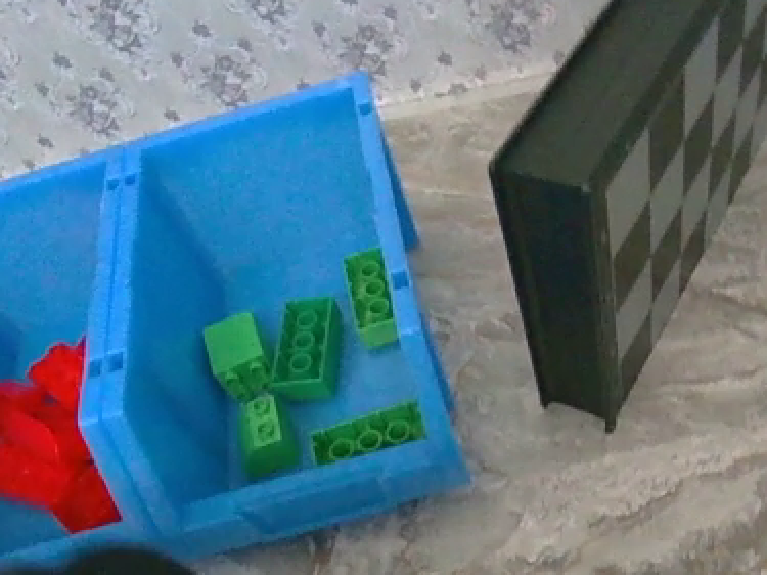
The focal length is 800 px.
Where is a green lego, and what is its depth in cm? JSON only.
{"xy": [365, 267], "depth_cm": 50.3}
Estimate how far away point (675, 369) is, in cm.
44.8
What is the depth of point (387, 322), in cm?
47.6
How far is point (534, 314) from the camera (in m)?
0.378
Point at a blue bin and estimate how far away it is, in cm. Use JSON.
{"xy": [246, 205], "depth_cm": 51.5}
